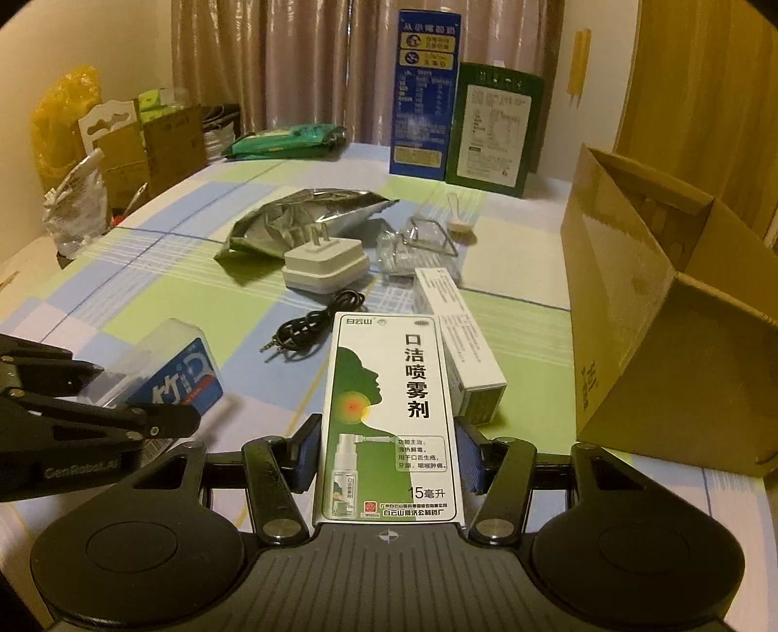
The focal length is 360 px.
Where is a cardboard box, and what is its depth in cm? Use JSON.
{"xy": [674, 297], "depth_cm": 12.7}
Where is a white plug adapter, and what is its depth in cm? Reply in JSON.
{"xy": [322, 266], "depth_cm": 28.8}
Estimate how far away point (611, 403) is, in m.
0.179
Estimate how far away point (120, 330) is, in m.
0.260
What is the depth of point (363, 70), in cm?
117.9
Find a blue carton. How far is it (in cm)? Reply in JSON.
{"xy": [428, 36], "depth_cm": 38.1}
